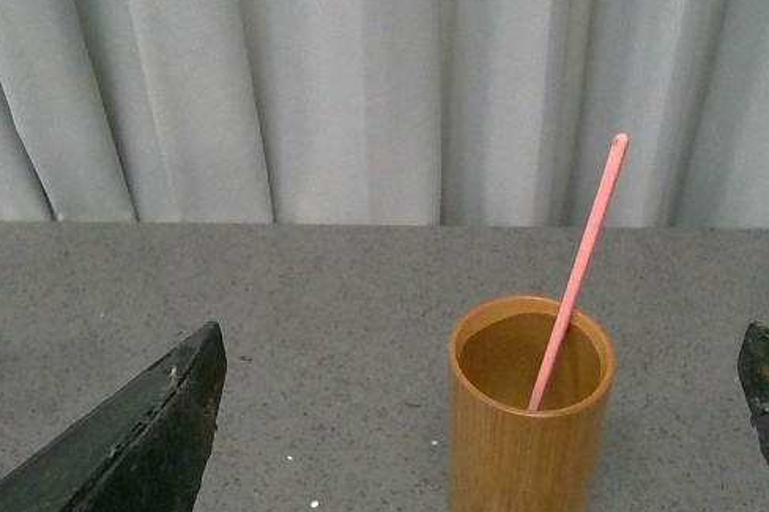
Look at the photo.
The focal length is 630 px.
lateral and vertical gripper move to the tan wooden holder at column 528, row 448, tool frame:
right 0.042 metres / down 0.172 metres
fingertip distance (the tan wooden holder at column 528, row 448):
0.211 metres
